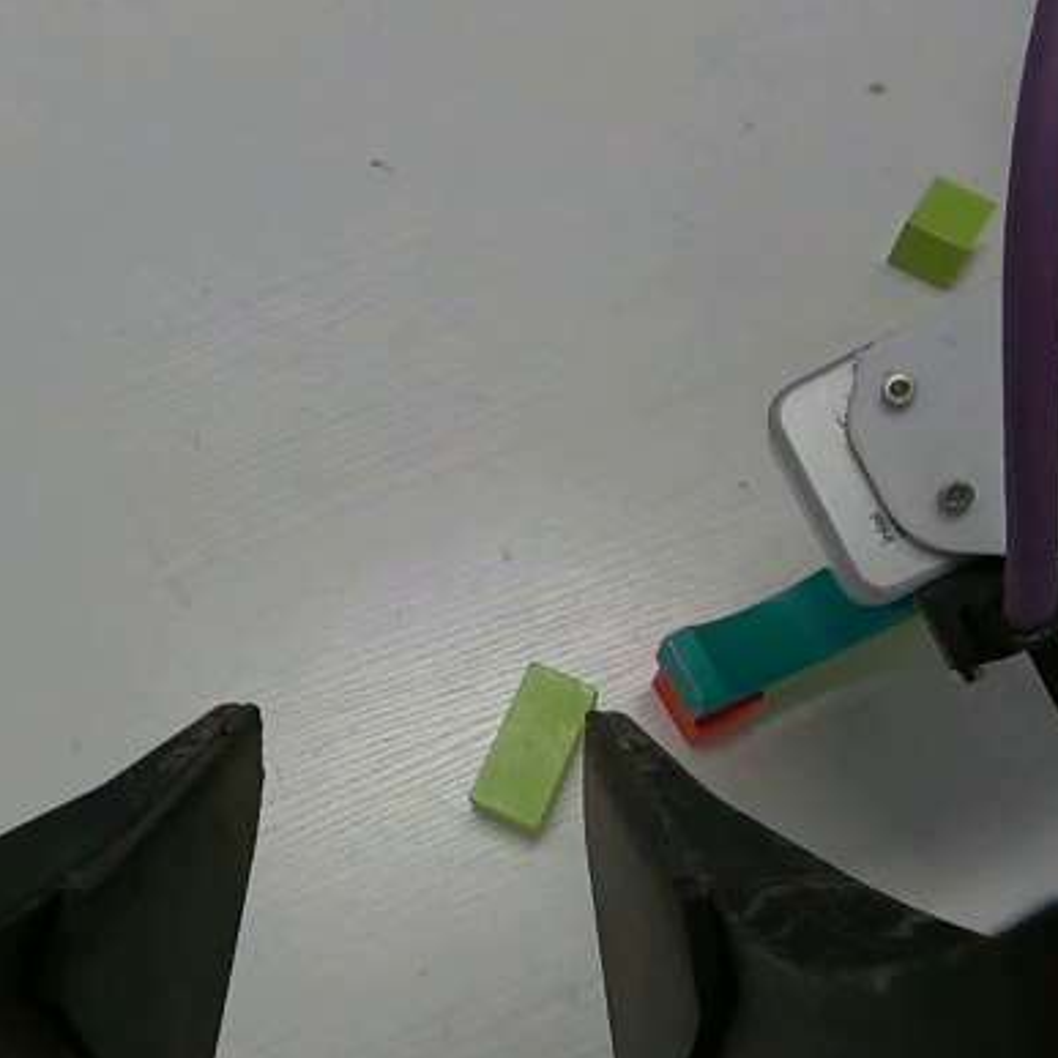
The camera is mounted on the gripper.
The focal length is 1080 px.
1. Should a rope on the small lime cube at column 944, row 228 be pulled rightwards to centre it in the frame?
No.
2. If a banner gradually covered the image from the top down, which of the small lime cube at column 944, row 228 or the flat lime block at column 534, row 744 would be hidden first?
The small lime cube.
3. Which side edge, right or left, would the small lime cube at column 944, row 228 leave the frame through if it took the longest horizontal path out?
Left.
